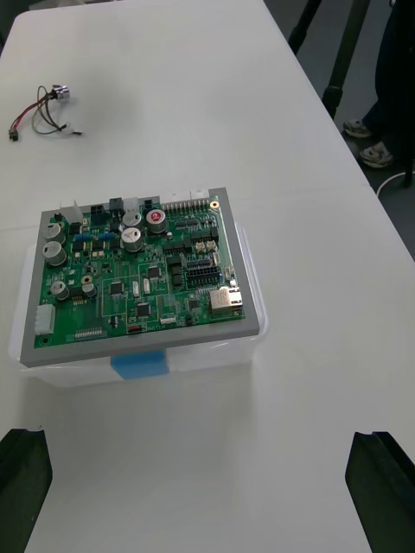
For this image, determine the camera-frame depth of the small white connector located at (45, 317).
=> That's 27.6 cm.
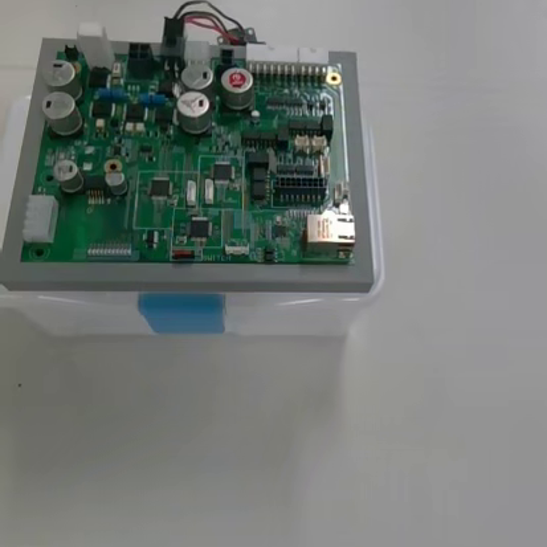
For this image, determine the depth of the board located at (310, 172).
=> That's 29.3 cm.
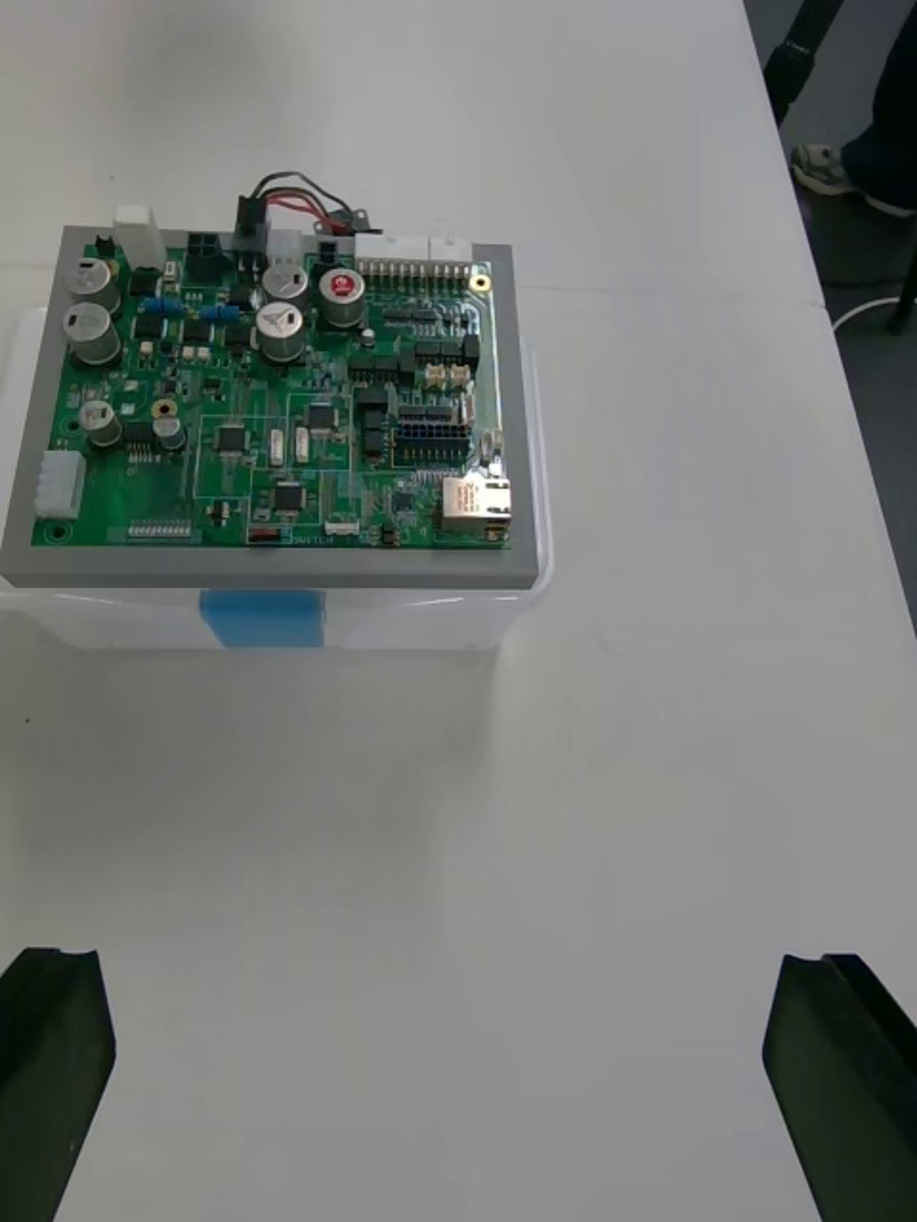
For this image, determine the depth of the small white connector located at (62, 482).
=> That's 26.4 cm.
